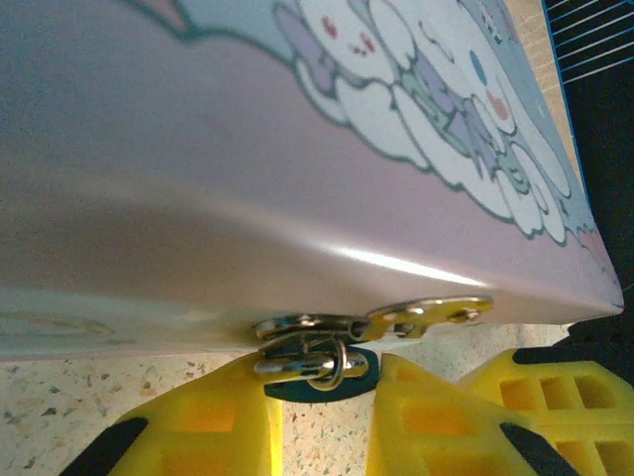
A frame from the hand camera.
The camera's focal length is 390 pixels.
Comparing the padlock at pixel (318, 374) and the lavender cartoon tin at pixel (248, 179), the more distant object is the padlock.
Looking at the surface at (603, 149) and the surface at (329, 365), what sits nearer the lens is the surface at (329, 365).
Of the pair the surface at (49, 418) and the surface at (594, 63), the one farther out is the surface at (594, 63).
